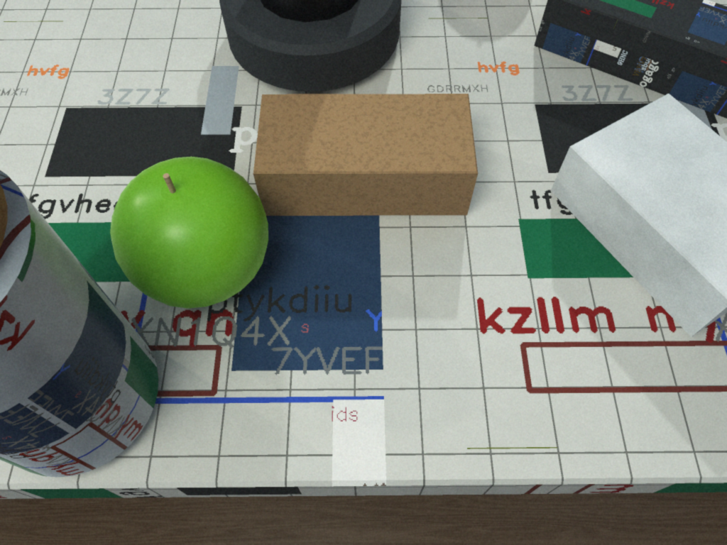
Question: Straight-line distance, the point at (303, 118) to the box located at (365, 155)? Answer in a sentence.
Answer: From the point at (303, 118) to the box located at (365, 155) it is 4.0 cm.

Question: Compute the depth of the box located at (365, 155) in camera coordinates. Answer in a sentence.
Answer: Relative to the camera, the box located at (365, 155) sits at a depth of 29.9 cm.

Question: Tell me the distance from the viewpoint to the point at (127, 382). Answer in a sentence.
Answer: From the lens, the point at (127, 382) is about 23.9 cm away.

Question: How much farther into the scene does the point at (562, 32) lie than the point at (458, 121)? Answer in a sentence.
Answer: With the point at (458, 121) set to zero depth, the point at (562, 32) sits at 6.2 cm.

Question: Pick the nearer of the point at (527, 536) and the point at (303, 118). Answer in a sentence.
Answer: Depth-wise, of the point at (527, 536) and the point at (303, 118), the nearer is the point at (303, 118).

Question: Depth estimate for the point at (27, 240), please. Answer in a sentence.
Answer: In camera coordinates, the point at (27, 240) has a depth of 16.9 cm.

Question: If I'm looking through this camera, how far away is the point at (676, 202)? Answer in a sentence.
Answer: The camera is separated from the point at (676, 202) by 28.4 cm.

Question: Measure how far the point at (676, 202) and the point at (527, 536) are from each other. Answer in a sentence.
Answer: Measured in 3D, the distance from the point at (676, 202) to the point at (527, 536) is 79.3 cm.

